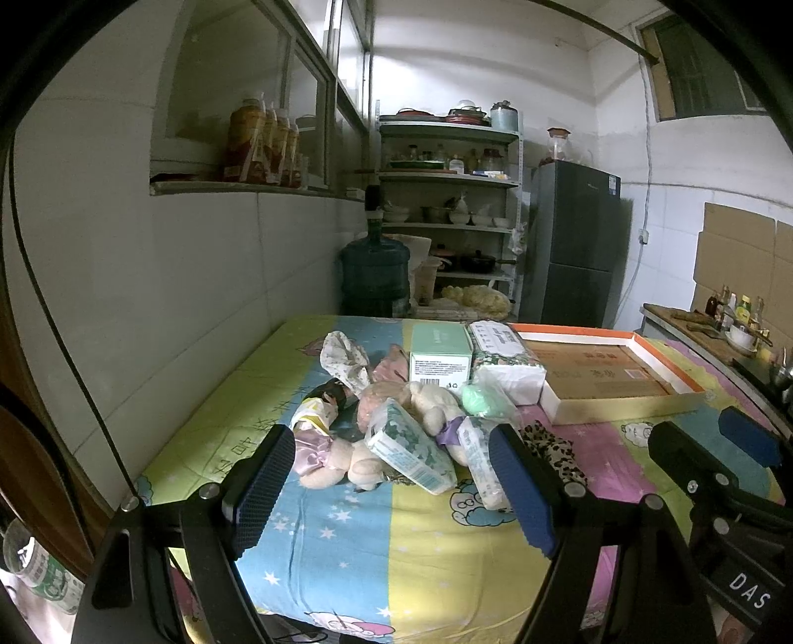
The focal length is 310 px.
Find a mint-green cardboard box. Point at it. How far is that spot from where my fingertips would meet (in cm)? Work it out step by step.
Where the fingertips would meet: at (393, 425), depth ≈ 13.1 cm
Mint-green cardboard box: at (440, 352), depth ≈ 32.4 cm
Ahead = object depth − fingertip depth = 32.4 − 13.1 = 19.3 cm
Right of the fingertips ≈ 5.0 cm
Down from the fingertips ≈ -2.8 cm
Straight-line distance = √(ahead² + right² + down²) = √(19.3² + 5.0² + (-2.8)²) = 20.1 cm
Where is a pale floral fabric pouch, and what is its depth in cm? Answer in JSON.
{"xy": [345, 359], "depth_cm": 33.7}
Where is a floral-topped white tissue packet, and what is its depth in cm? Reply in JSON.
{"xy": [506, 359], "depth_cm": 32.2}
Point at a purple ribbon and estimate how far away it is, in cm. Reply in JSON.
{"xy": [451, 433], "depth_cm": 24.0}
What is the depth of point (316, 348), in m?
0.48
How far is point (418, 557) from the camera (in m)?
0.17
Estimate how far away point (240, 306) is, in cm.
45.4
